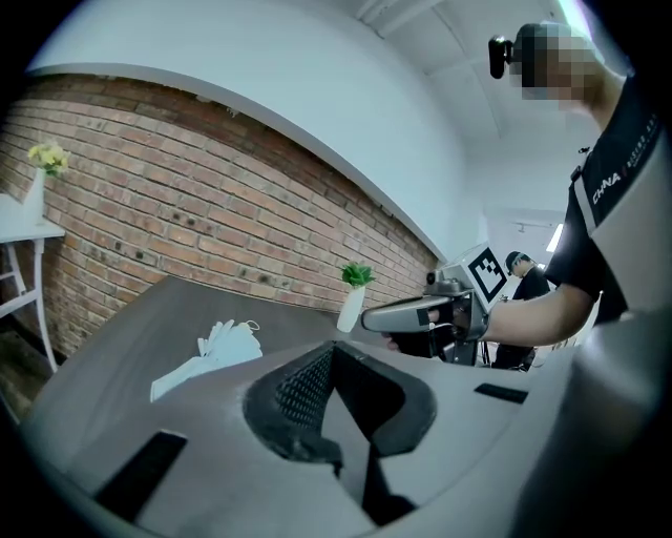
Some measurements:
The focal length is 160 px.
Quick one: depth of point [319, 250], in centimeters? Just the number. 75.8
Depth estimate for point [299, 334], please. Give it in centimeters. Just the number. 47.4
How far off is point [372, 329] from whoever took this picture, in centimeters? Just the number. 17.7
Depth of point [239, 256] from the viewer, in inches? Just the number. 22.4
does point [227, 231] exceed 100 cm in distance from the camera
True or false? False
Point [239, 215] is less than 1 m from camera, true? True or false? True
